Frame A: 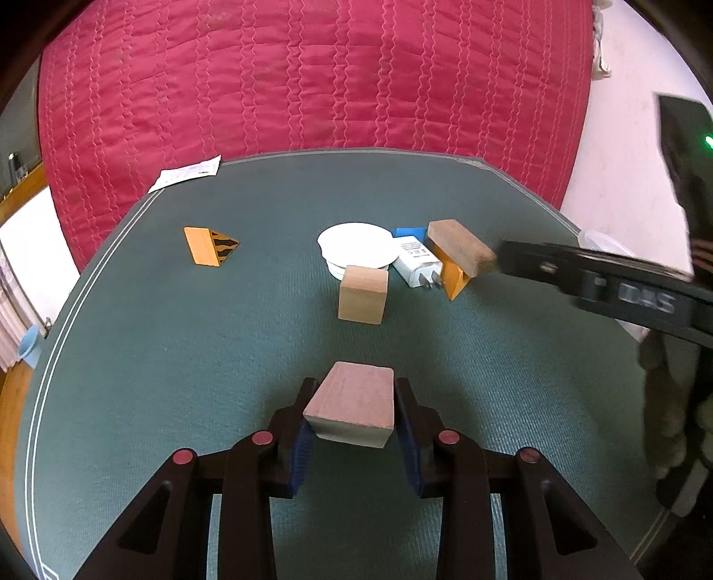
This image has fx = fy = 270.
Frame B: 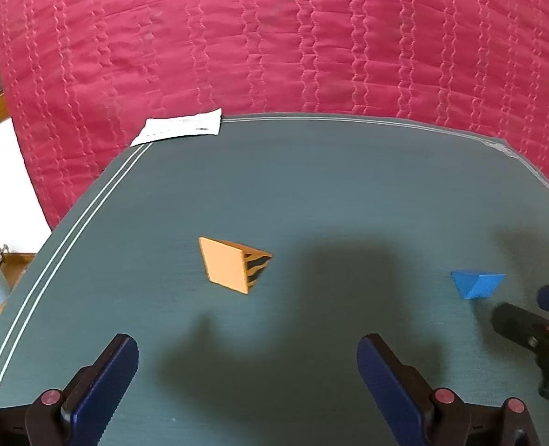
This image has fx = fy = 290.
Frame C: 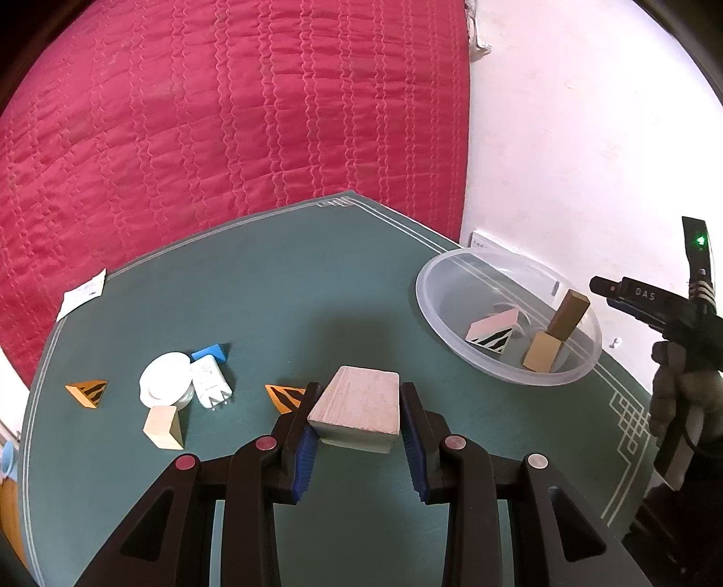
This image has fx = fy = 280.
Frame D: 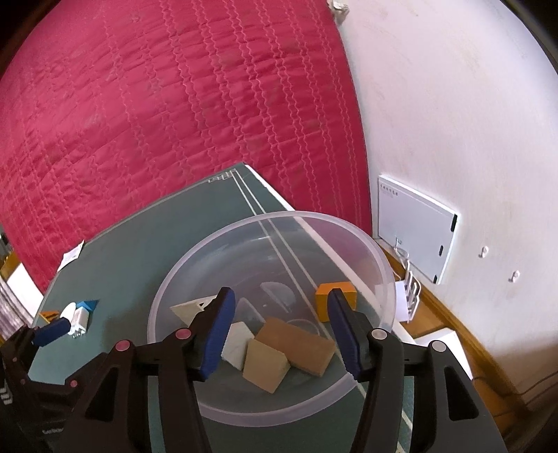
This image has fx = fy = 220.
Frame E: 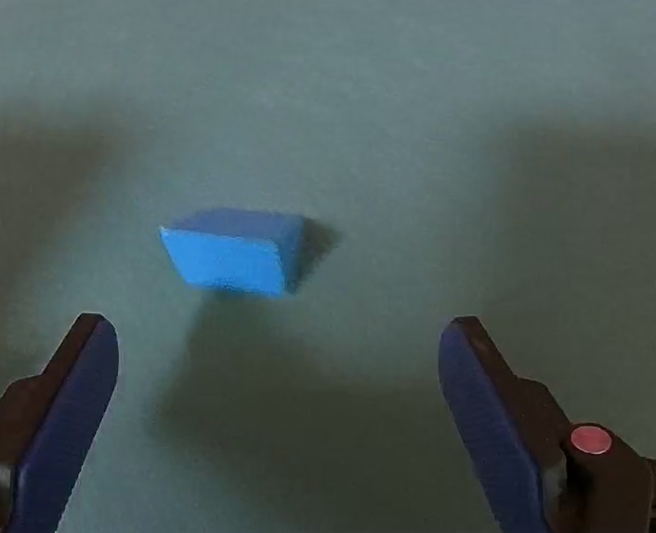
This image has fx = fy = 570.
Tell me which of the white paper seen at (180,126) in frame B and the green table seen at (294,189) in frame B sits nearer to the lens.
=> The green table.
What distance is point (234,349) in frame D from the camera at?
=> About 13.6 centimetres.
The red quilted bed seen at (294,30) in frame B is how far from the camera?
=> Estimated at 44.4 centimetres.
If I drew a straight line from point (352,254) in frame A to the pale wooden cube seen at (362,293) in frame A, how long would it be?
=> Roughly 4.7 centimetres in a straight line.
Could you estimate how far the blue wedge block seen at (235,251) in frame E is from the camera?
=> Depth: 13.9 centimetres.
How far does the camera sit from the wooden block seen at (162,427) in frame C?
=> The camera is 16.8 centimetres from the wooden block seen at (162,427) in frame C.
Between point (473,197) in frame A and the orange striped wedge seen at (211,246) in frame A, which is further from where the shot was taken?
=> The more distant is point (473,197) in frame A.
